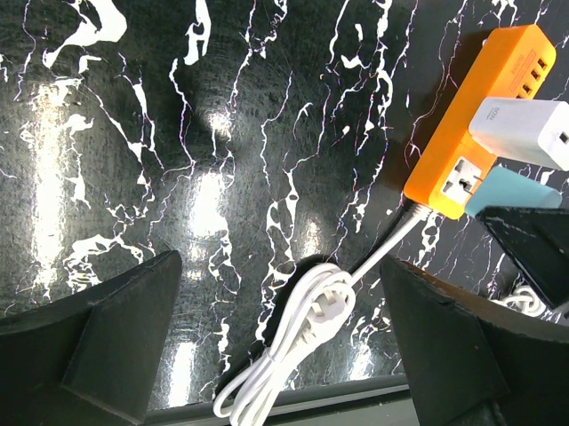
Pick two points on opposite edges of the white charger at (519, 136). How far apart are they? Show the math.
True size ≈ 4.7 cm
Endpoints: (518, 161), (522, 99)
Size in pixels = sqrt((522 - 518)^2 + (161 - 99)^2) = 62 px
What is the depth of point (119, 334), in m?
0.09
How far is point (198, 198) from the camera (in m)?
0.24
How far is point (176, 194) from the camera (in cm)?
23.5
